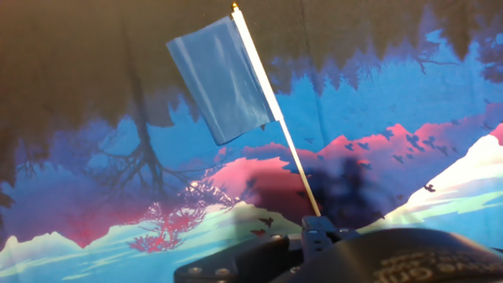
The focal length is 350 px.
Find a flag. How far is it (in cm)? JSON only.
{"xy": [208, 52], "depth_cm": 46.0}
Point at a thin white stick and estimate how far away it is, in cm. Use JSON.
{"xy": [238, 16], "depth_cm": 45.7}
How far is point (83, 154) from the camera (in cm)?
46.9
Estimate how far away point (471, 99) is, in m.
0.48
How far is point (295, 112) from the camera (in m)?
0.47
